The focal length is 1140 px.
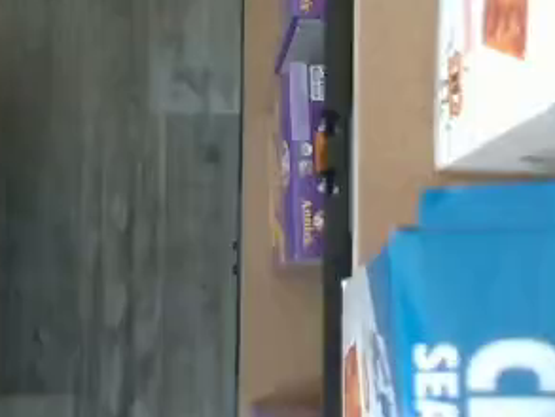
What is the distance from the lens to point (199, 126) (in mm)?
1056

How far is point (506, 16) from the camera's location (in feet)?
0.84

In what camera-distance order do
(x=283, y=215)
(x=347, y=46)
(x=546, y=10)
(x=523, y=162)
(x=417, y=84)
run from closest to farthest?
(x=546, y=10) → (x=523, y=162) → (x=417, y=84) → (x=347, y=46) → (x=283, y=215)

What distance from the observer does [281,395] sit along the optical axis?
0.96 metres

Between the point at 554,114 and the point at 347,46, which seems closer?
the point at 554,114

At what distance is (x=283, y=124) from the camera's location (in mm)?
836

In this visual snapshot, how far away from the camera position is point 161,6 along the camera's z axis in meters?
1.06

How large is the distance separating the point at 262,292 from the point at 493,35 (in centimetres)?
71.3

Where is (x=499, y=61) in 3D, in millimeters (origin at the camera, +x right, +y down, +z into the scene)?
(52, -35, 265)

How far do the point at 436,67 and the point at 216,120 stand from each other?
2.403ft

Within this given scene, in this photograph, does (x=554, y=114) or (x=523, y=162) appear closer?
(x=554, y=114)

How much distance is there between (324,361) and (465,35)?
0.14 meters

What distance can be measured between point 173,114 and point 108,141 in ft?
0.20

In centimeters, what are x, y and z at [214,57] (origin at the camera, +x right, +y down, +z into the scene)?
(-5.8, -13.9, 106.3)

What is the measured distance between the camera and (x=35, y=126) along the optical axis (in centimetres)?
104.4

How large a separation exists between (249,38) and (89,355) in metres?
0.31

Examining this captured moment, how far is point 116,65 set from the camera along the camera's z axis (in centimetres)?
105.5

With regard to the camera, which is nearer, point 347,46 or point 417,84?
point 417,84

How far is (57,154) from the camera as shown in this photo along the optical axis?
3.422ft

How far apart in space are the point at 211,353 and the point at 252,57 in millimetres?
264

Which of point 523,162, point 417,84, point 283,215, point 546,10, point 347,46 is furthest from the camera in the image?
point 283,215

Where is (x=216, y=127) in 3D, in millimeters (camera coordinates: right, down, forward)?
(-55, -74, 1057)

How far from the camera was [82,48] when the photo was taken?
1054 mm
